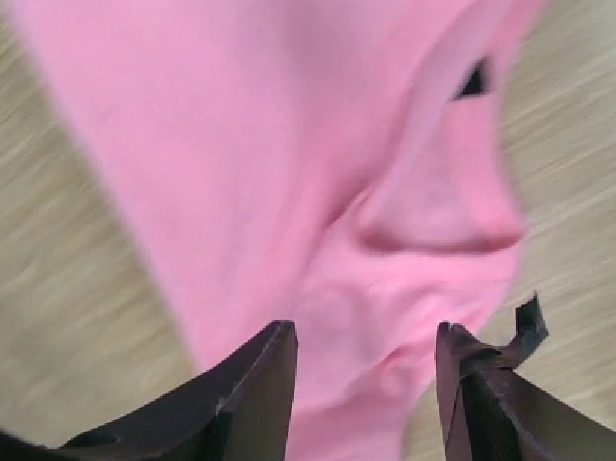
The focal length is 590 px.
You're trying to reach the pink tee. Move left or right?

To grasp the pink tee, the jaws have to slide left.

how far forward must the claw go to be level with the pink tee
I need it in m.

The along-axis distance from the fingertips to the pink tee works out to 0.163 metres.

